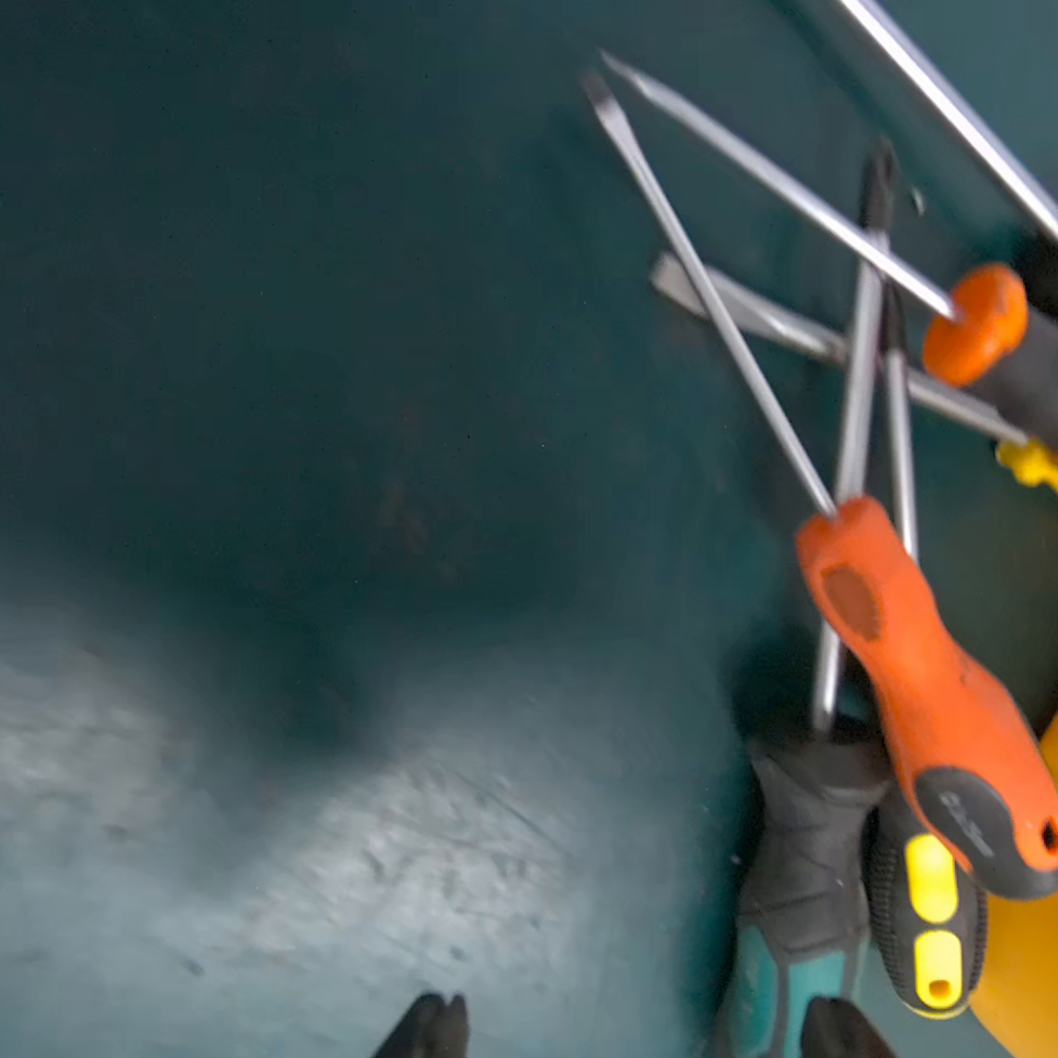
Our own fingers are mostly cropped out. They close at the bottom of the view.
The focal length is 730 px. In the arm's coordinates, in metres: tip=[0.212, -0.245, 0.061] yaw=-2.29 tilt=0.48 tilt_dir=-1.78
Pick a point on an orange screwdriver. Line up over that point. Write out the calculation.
Orange screwdriver: pixel (967, 765)
Spot straight below the gripper: (524, 848)
Gap right in the picture ≈ 0.071 m
Gap up in the picture ≈ 0.019 m
Picture right, in the arm's axes = (cos(yaw), sin(yaw)) = (cos(-2.29), sin(-2.29)) = (-0.659, -0.752)
Picture up, in the arm's axes = (-sin(yaw), cos(yaw)) = (0.752, -0.659)
Move = gap right × picture right + gap up × picture up = 0.071 × (-0.659, -0.752) + 0.019 × (0.752, -0.659) = (-0.033, -0.066) m
New position = tip + move = (0.212, -0.245) + (-0.033, -0.066) = (0.179, -0.311) m
Length of the move = √((-0.033)² + (-0.066)²) = 0.074 m
Lined up already (within 0.02 m)? 0.074 ≥ 0.02, so no
